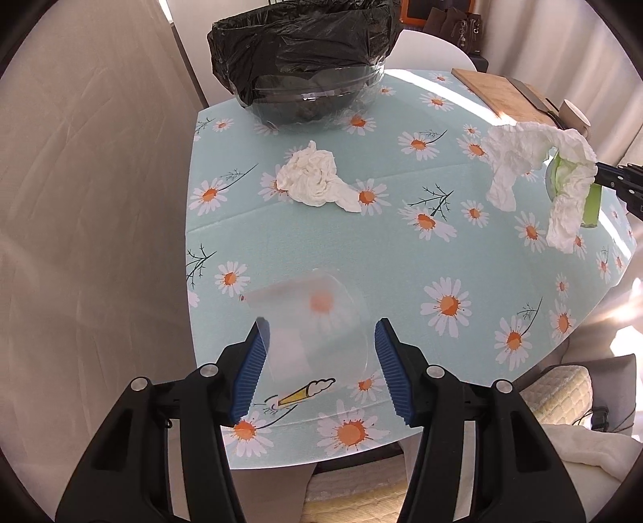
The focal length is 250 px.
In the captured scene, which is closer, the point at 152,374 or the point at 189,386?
the point at 189,386

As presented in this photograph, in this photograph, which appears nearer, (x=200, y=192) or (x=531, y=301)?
(x=531, y=301)

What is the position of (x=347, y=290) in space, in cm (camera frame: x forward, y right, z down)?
(24.5, 2.7, 2.8)

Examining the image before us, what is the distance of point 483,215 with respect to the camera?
0.265 metres

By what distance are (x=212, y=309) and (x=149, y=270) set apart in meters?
0.338

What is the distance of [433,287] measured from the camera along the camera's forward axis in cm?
23.8

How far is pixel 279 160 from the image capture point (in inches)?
12.48

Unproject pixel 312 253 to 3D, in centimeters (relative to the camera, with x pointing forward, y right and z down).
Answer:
(26.2, -0.8, -0.9)

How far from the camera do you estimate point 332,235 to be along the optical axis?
268 millimetres

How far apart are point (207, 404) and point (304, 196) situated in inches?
9.39

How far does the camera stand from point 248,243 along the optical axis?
273 millimetres

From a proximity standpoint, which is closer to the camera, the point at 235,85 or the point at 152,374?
the point at 235,85

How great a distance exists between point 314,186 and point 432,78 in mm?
438

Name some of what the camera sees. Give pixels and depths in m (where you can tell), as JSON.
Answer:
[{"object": "clear plastic cup", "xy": [317, 322]}, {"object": "tabletop", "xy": [402, 250], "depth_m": 0.256}, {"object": "black bag", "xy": [305, 60], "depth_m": 0.196}]

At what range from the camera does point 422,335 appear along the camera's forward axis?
0.728ft

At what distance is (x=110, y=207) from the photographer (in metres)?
0.349

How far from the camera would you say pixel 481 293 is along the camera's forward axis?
23.0cm

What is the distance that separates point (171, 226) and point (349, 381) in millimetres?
620
